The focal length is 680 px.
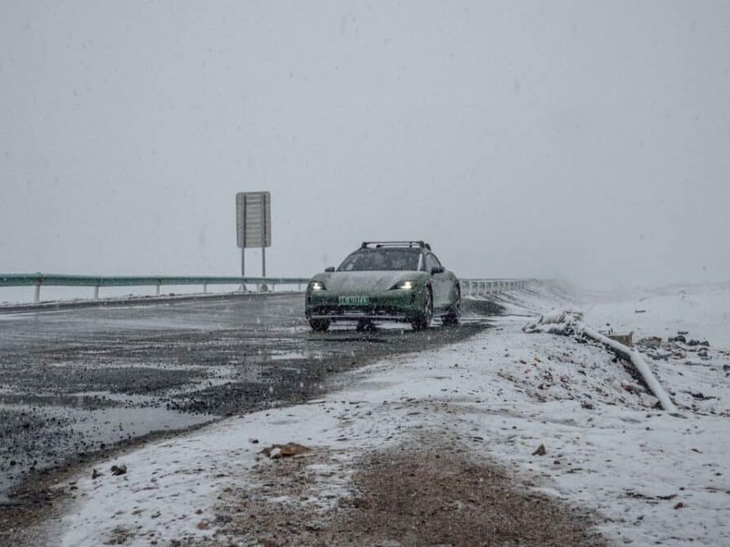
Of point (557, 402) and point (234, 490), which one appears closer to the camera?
point (234, 490)

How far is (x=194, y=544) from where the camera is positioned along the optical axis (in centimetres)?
261

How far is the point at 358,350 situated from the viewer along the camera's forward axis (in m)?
9.31

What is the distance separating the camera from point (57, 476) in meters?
3.68

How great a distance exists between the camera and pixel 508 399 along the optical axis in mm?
5288

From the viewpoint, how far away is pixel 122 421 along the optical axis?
16.3 feet

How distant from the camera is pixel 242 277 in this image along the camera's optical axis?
34.8m

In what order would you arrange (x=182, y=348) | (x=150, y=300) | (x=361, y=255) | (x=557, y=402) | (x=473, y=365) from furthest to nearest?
(x=150, y=300)
(x=361, y=255)
(x=182, y=348)
(x=473, y=365)
(x=557, y=402)

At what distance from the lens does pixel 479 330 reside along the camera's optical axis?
1307cm

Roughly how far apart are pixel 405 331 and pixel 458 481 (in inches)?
376

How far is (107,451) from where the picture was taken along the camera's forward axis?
4.15 metres

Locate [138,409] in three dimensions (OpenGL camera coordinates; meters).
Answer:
(-1.78, -1.07, -5.39)

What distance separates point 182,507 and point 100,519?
341mm

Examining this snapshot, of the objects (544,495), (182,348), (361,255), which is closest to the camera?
(544,495)

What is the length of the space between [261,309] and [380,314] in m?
7.89

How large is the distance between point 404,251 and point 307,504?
1096cm

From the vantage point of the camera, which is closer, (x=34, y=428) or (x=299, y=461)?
(x=299, y=461)

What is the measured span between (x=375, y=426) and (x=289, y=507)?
1314 millimetres

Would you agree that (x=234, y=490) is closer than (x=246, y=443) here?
Yes

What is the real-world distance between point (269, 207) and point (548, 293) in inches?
968

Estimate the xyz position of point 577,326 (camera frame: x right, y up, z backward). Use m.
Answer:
(3.94, -1.00, -12.57)

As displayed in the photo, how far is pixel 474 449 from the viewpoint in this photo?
3.63 meters

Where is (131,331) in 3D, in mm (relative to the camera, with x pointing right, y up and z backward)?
(-4153, -1043, -12207)
